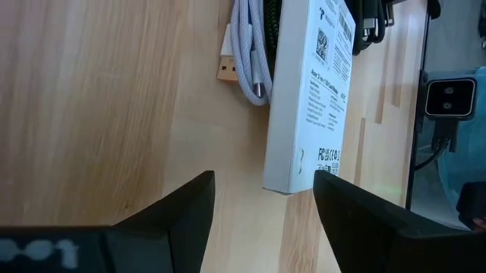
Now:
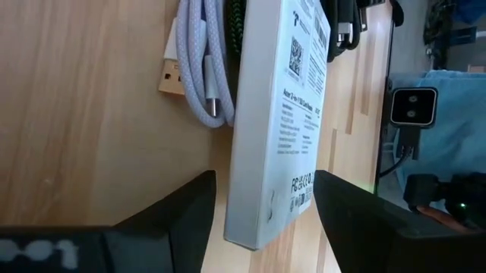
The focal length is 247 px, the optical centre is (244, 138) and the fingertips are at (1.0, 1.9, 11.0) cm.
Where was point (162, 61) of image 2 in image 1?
[219, 57]
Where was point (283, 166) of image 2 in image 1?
[311, 133]
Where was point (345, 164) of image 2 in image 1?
[375, 152]
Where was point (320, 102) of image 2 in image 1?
[346, 89]
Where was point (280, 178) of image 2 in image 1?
[308, 142]
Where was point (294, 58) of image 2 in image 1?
[320, 46]
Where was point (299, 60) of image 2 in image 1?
[325, 47]
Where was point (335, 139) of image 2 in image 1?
[364, 128]
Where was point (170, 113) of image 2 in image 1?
[226, 96]
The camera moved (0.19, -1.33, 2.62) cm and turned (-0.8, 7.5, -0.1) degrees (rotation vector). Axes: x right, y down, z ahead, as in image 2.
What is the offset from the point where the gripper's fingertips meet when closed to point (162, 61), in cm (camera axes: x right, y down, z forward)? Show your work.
Match in image 1: (219, 57)
Lens distortion: small
Without the rotation = (219, 57) rotated by (0.8, -7.5, 0.1) degrees = (186, 51)
Shift in x = 186 - 162 = 24 px
Pixels from centre = 186 - 244 = -58 px
Depth = (focal length * move right - pixels from centre * move ahead) / shift = (247 * 0.19 - (-58) * 2.62) / 24 = (46.93 - (-151.96)) / 24 = 198.89 / 24 = 8.3 cm
Right of the camera = (x - centre x) * depth / focal length = (162 - 244) * 8.3 / 247 = -2.8 cm
Down from the camera = (y - centre y) * depth / focal length = (61 - 138) * 8.3 / 247 = -2.6 cm
From the fingertips = (right, down, depth) - fingertips = (-2.8, -2.6, 8.3) - (1.0, 1.9, 11.0) = (-3.8, -4.5, -2.7) cm
Between the fingers? no
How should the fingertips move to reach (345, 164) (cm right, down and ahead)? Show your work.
Match in image 1: (375, 152)
Lens distortion: small
Without the rotation = (375, 152) rotated by (0.8, -7.5, 0.1) degrees = (336, 148)
Shift in y = 148 - 164 = -16 px
Pixels from centre = 148 - 138 = 10 px
Depth = (focal length * move down - pixels from centre * move ahead) / shift = (247 * (-1.33) - 10 * 2.62) / (-16) = (-328.51 - 26.2) / (-16) = -354.71 / (-16) = 22.2 cm
Right of the camera = (x - centre x) * depth / focal length = (345 - 244) * 22.2 / 247 = 9.1 cm
Down from the camera = (y - centre y) * depth / focal length = (164 - 138) * 22.2 / 247 = 2.3 cm
From the fingertips = (right, down, depth) - fingertips = (9.1, 2.3, 22.2) - (1.0, 1.9, 11.0) = (8.1, 0.4, 11.2) cm
Between the fingers? no
